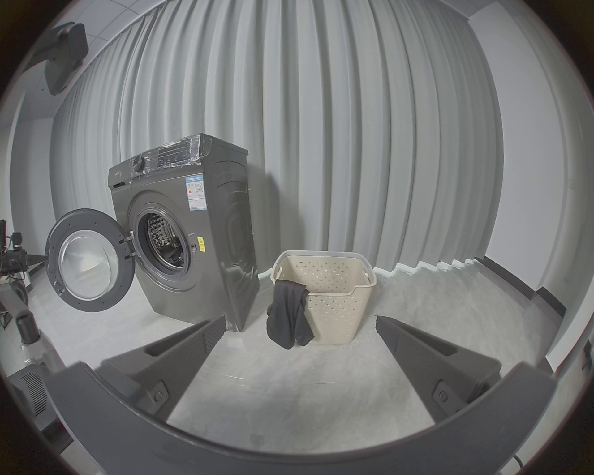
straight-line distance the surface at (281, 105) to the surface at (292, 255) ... 843 millimetres.
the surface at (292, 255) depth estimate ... 761 millimetres.
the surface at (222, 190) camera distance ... 541 millimetres.
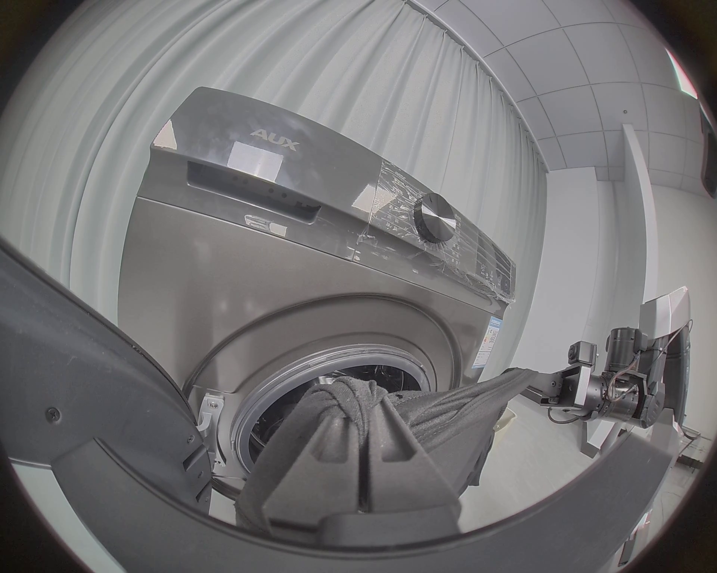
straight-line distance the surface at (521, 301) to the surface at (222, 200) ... 2339 millimetres.
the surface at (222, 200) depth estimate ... 131 millimetres.
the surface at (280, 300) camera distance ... 167 millimetres.
